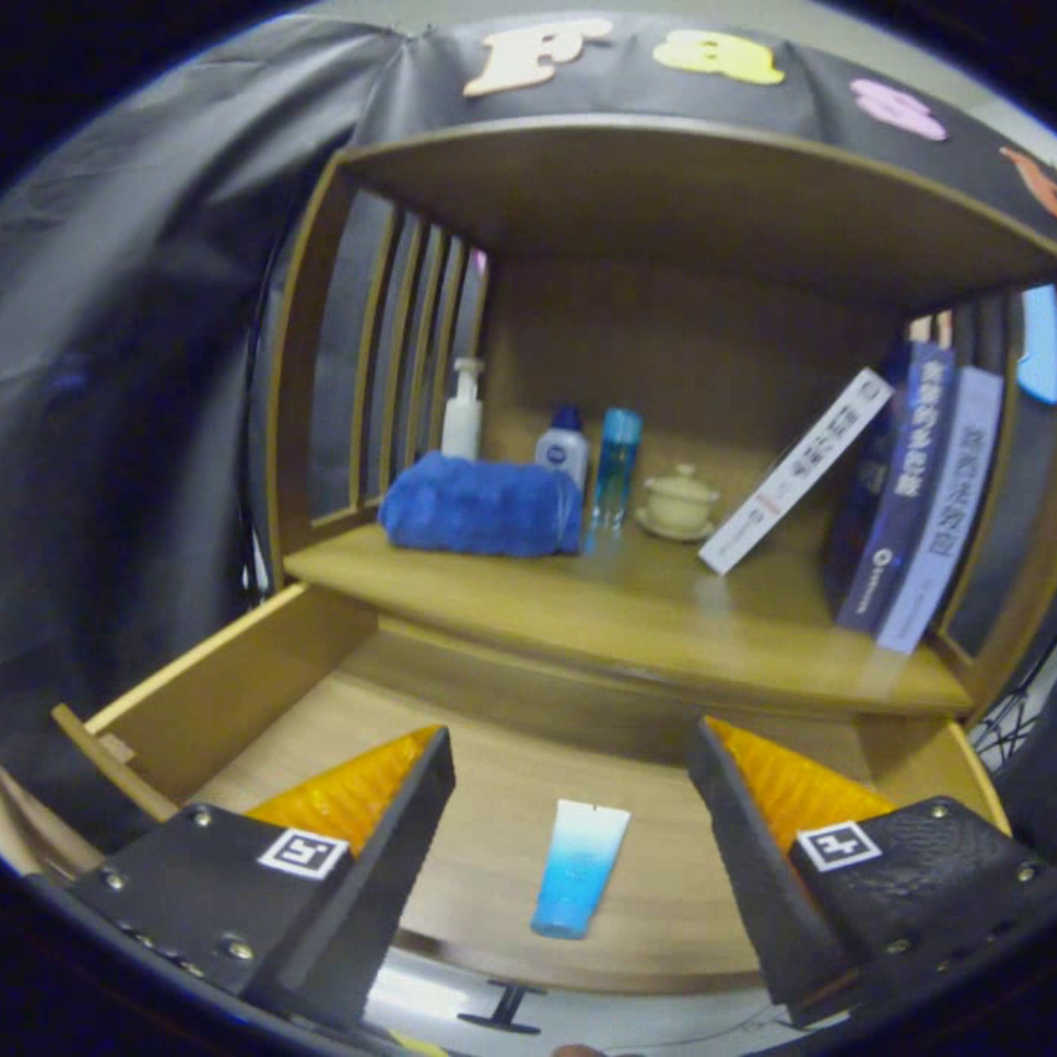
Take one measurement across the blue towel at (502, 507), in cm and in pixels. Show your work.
Real size ≈ 16.0 cm
Edge pixels: (385, 497), (581, 514)
Size in the image = √((581 - 385)² + (514 - 497)²) = 197 px
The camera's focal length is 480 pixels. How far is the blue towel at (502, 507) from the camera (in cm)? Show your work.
Depth = focal length · real size / size in the image = 480 · 16.0 / 197 = 39.0 cm
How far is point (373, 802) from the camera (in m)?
0.091
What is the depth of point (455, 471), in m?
0.406
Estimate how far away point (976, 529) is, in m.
0.277
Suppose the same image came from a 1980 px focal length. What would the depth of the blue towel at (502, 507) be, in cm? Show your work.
Depth = focal length · real size / size in the image = 1980 · 16.0 / 197 = 160.8 cm
